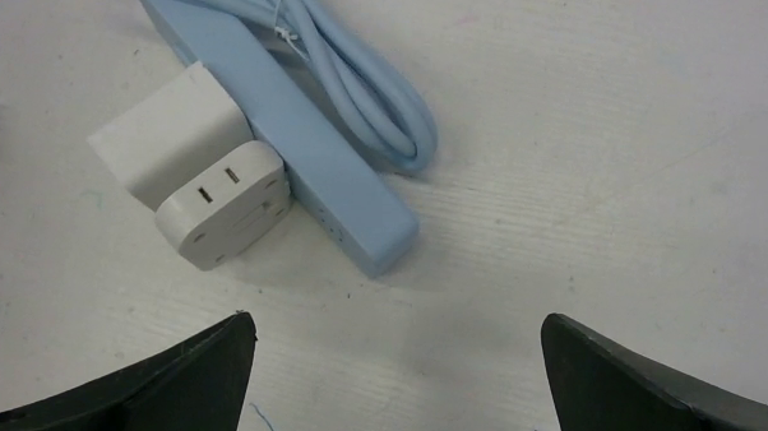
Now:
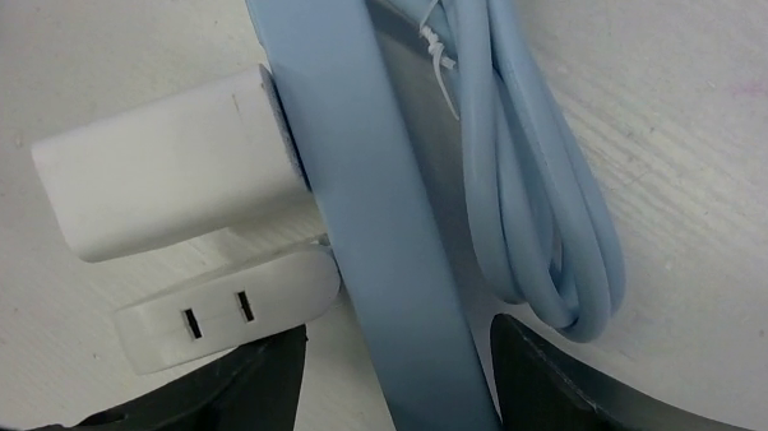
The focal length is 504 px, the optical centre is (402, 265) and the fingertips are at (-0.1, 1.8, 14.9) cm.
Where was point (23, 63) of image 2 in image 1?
[29, 161]
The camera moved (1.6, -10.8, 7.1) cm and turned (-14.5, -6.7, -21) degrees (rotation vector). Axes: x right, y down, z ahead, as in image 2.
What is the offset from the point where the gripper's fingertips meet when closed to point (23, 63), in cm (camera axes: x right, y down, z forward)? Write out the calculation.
In image 1: (29, 161)
Lens distortion: small
Without the rotation = (29, 161) rotated by (14.5, 6.7, 21) degrees = (161, -94)
Disparity in y = -94 - 63 = -157 px
Pixels from centre = -94 - 265 = -359 px
Depth = (focal length · move down - pixels from centre · move ahead) / disparity = (504 · (-10.8) - (-359) · 7.1) / (-157) = (-5443.2 - (-2548.9)) / (-157) = -2894.3 / (-157) = 18.4 cm
Right of the camera ≈ -14.0 cm
Down from the camera ≈ -7.5 cm
Offset = (right, down, depth) - fingertips = (-14.0, -7.5, 18.4) - (-0.1, 1.8, 14.9) = (-13.9, -9.3, 3.5) cm
Is that point where the fingertips would close? no
